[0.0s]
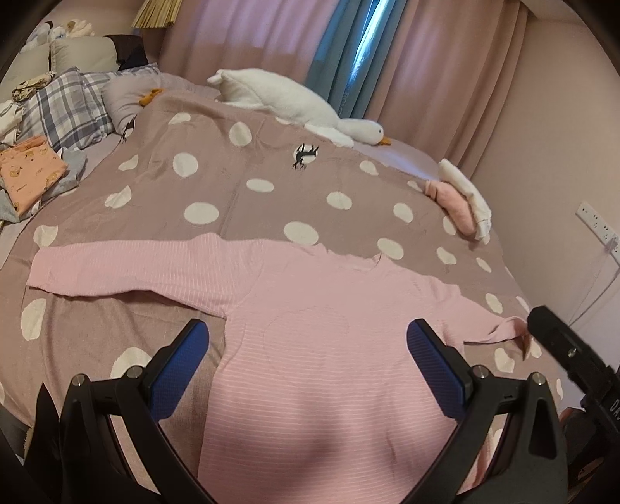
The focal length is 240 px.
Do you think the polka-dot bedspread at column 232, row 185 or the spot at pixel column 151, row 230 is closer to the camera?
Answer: the spot at pixel column 151, row 230
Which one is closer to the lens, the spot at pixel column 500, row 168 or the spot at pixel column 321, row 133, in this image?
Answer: the spot at pixel column 321, row 133
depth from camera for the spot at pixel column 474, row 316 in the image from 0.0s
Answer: 41.0 centimeters
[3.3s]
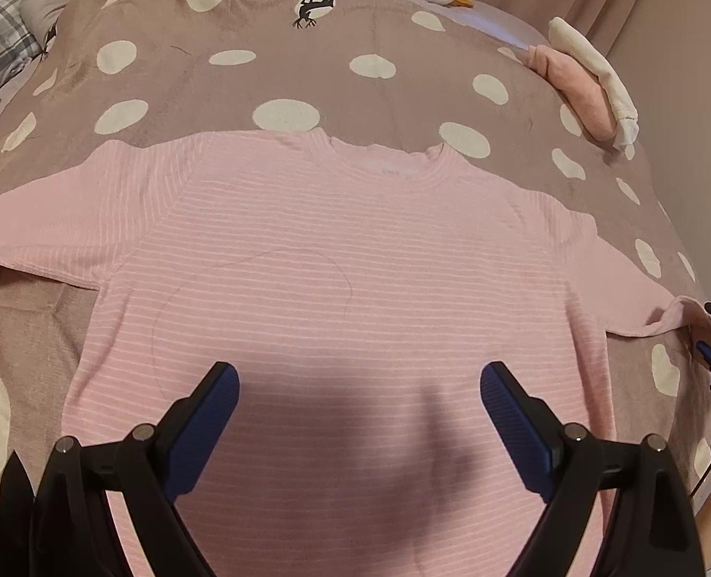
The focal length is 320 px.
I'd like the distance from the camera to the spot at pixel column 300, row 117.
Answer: 28.8 centimeters
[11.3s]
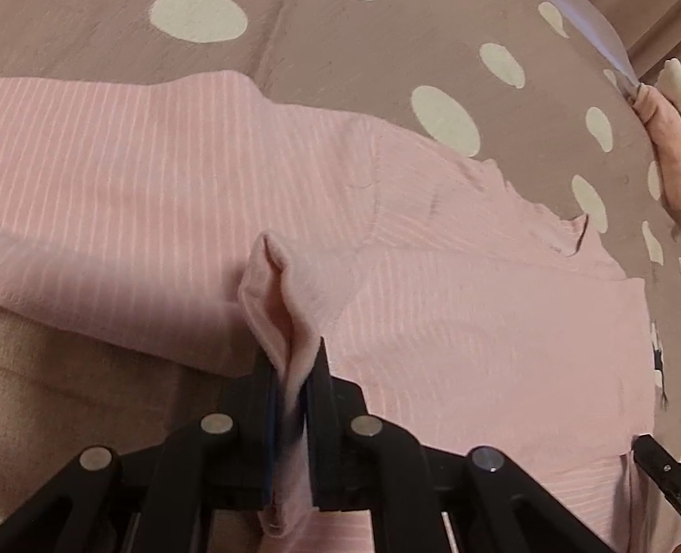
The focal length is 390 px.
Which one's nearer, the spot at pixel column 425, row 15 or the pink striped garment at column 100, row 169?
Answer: the pink striped garment at column 100, row 169
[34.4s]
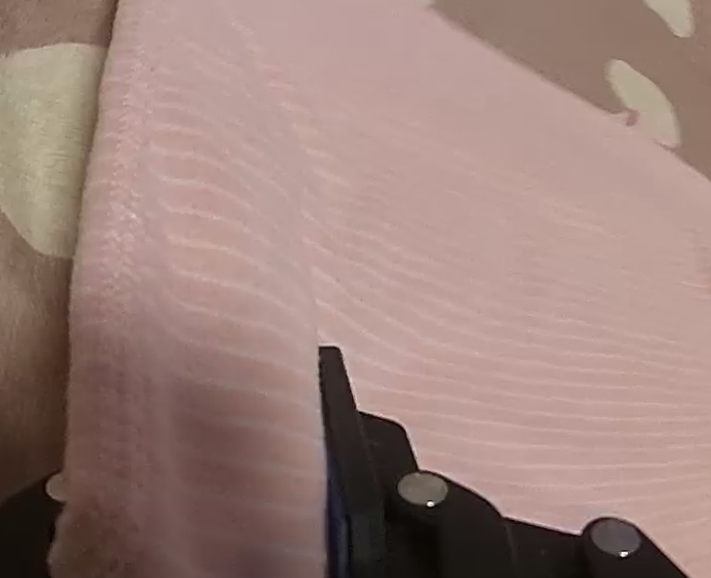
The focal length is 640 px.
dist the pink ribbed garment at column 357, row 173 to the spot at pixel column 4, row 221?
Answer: 10.5 centimeters
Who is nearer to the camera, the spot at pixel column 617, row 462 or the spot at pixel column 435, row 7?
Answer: the spot at pixel column 617, row 462
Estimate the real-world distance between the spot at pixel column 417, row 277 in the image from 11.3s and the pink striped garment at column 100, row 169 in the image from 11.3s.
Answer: 15.3 centimeters
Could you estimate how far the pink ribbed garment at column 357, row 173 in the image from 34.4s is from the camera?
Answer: 19.3 centimeters
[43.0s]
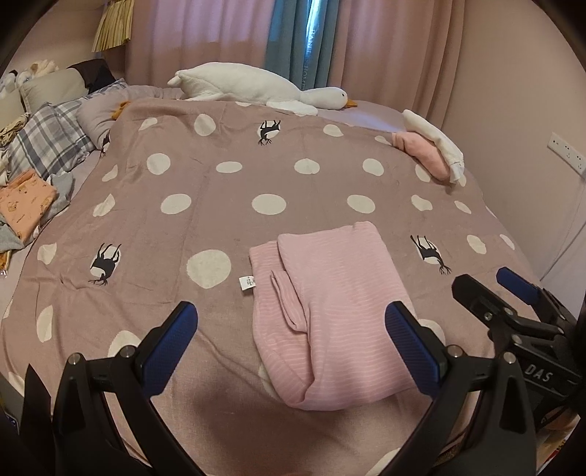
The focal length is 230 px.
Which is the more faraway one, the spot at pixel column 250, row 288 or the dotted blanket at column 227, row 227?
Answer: the dotted blanket at column 227, row 227
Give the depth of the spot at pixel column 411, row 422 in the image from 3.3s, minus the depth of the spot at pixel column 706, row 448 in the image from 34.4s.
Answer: -7.0 centimeters
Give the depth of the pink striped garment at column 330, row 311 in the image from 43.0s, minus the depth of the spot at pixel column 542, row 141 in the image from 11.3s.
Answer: -8.7 centimeters
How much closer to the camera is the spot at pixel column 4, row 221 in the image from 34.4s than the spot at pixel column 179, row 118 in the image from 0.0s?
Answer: 37.8 centimeters
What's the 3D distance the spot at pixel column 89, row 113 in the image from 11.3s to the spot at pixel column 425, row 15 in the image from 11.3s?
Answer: 35.3 centimeters
